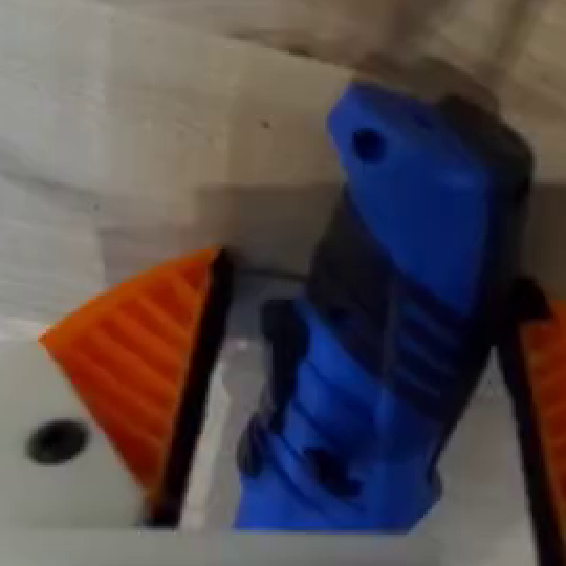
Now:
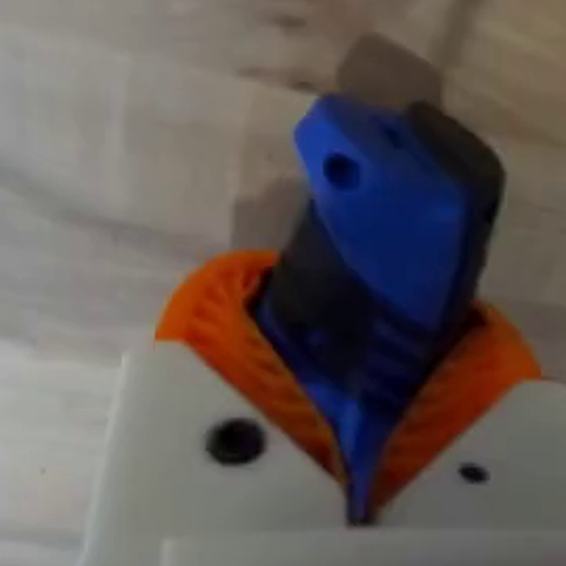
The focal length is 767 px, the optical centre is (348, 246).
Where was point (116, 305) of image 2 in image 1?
[95, 280]
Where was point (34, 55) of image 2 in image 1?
[5, 6]
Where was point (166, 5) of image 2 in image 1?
out of view
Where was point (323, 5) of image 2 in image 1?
out of view
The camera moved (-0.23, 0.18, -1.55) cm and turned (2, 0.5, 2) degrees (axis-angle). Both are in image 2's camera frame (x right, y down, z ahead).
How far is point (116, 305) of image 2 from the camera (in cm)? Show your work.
Match in image 1: (95, 280)
Lens distortion: small
Without the rotation = (95, 280) rotated by (-2, -0.5, -2) degrees = (89, 316)
Parallax in x = 89 - 116 = -27 px
Pixels from centre = 89 - 348 = -259 px
Depth = (focal length × move right - pixels from centre × move ahead) / parallax = (767 × (-0.23) - (-259) × (-1.55)) / (-27) = (-176.41 - 401.45) / (-27) = -577.86 / (-27) = 21.4 cm
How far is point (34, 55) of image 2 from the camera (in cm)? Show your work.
Match in image 1: (5, 6)
Lens distortion: small
Without the rotation = (5, 6) rotated by (-2, -0.5, -2) degrees = (-7, 46)
Parallax in x = -7 - 34 = -41 px
Pixels from centre = -7 - 348 = -355 px
Depth = (focal length × move right - pixels from centre × move ahead) / parallax = (767 × (-0.23) - (-355) × (-1.55)) / (-41) = (-176.41 - 550.25) / (-41) = -726.66 / (-41) = 17.7 cm
